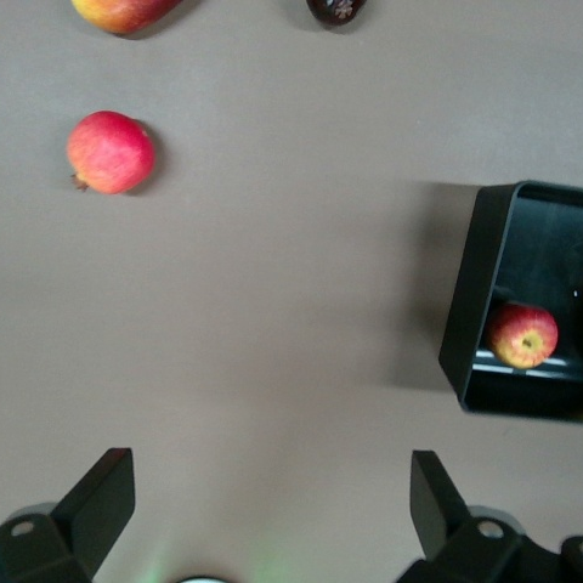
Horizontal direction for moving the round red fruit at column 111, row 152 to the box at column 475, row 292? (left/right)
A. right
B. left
A.
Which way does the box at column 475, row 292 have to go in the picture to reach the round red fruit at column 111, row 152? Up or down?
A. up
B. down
A.
